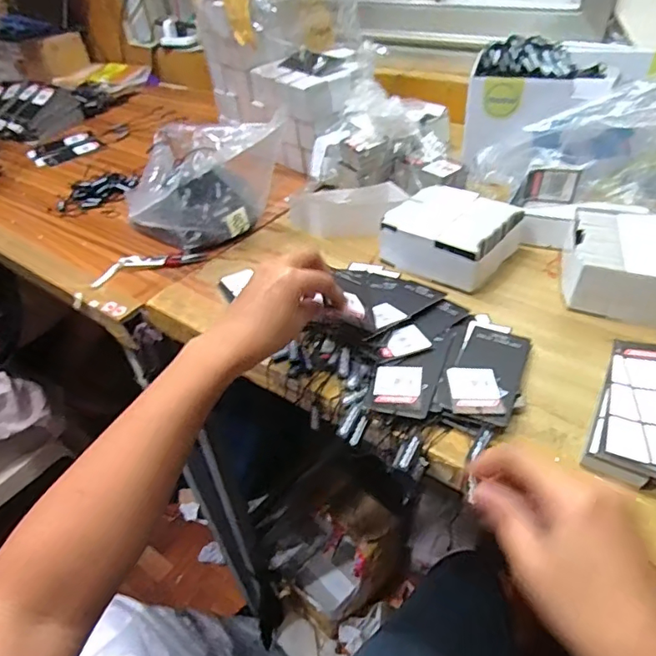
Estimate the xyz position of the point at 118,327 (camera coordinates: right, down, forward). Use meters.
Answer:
(-0.229, 0.000, 0.558)

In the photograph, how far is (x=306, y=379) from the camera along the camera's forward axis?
0.436 m

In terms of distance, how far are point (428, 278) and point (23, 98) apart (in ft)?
3.145

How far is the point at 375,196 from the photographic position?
616 mm

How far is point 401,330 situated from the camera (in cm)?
44.8

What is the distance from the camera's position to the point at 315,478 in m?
0.975

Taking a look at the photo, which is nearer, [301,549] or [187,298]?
[187,298]

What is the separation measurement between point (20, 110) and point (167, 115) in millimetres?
278

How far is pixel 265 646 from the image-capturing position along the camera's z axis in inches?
39.39

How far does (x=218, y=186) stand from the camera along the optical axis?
63.3cm

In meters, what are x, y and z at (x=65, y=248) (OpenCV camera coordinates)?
(-0.360, -0.109, 0.701)

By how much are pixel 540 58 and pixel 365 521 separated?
34.77 inches

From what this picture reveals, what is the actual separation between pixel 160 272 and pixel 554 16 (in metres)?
0.684

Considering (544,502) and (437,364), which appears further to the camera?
(437,364)

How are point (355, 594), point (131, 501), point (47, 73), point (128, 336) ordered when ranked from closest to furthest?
point (131, 501), point (128, 336), point (355, 594), point (47, 73)

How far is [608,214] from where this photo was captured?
515mm

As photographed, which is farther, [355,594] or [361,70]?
[355,594]

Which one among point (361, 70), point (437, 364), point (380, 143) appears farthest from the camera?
point (361, 70)

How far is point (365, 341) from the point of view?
1.424ft

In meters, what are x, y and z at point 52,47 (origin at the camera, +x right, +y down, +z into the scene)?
(-0.686, -0.699, 1.276)

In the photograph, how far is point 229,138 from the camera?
0.537m

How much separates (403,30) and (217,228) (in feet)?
1.663

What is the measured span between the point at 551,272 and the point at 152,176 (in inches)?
16.74
